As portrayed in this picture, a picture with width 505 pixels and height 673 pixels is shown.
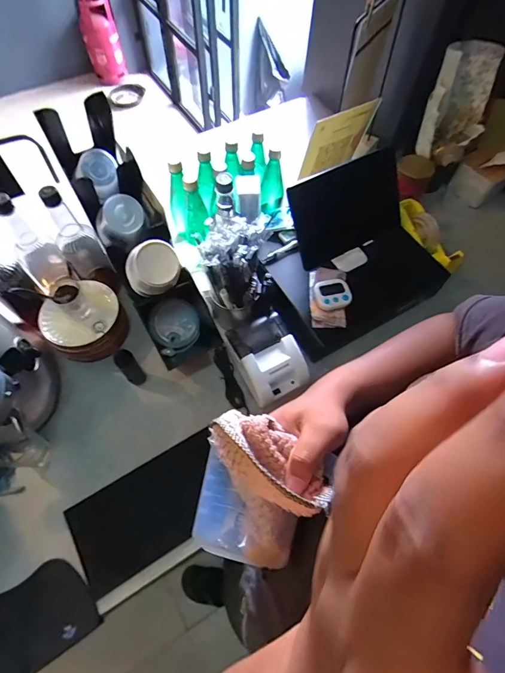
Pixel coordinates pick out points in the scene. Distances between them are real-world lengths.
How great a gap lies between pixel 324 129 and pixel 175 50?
7.258ft

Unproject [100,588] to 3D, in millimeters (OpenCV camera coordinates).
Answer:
(-243, 404, 579)

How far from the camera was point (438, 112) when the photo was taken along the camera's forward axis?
0.84 metres

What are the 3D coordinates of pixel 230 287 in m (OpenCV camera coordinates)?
(-0.040, -0.090, 0.660)

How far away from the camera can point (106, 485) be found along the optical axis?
657 millimetres

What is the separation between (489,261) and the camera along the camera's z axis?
3.307 feet

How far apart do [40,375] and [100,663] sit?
1.10m

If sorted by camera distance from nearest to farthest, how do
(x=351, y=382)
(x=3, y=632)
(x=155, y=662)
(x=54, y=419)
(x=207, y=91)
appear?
(x=351, y=382) < (x=3, y=632) < (x=54, y=419) < (x=155, y=662) < (x=207, y=91)

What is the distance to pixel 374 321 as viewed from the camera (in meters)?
0.83

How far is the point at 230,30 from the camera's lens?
2025 mm

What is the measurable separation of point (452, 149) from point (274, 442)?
3.040ft

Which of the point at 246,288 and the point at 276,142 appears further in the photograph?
the point at 276,142

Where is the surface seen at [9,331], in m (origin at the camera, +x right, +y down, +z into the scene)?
(-0.433, -0.009, 0.646)

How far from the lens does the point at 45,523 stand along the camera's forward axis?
62.0 centimetres

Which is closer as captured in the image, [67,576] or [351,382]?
[351,382]

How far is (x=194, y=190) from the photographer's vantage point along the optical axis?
2.394 ft

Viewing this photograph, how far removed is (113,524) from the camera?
0.63 meters

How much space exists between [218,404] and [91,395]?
0.835 ft

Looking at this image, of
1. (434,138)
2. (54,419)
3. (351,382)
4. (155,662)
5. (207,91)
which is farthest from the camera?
(207,91)

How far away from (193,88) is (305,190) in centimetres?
231.5

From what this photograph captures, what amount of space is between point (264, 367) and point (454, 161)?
2.472ft

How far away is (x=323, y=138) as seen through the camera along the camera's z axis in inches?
27.62

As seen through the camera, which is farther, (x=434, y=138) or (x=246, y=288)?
(x=434, y=138)
